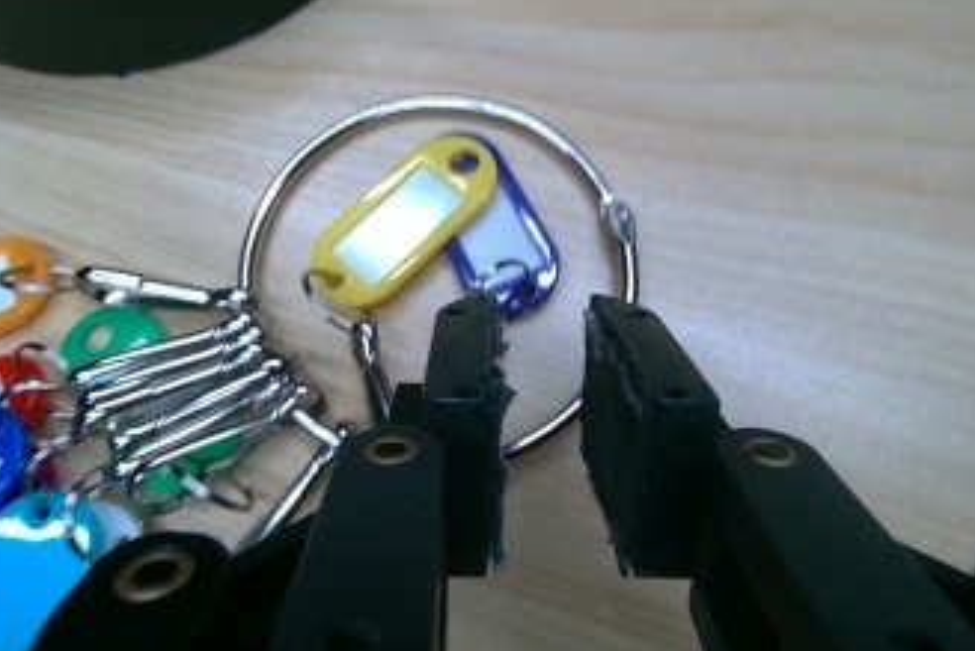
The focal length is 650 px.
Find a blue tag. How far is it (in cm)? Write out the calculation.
Location: (503, 251)
Endpoints: (446, 251), (531, 203)
Span in pixels = sqrt((531 - 446)^2 + (251 - 203)^2) = 98 px
Physical span ≈ 2.2 cm
Depth = focal length * physical span / span in pixels = 650 * 2.2 / 98 = 14.6 cm
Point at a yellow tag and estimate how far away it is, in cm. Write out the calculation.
Location: (376, 245)
Endpoints: (326, 292), (486, 146)
Span in pixels = sqrt((486 - 326)^2 + (292 - 146)^2) = 217 px
Physical span ≈ 4.8 cm
Depth = focal length * physical span / span in pixels = 650 * 4.8 / 217 = 14.4 cm
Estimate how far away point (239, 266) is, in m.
0.14
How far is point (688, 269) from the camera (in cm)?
14.1
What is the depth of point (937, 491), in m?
0.12
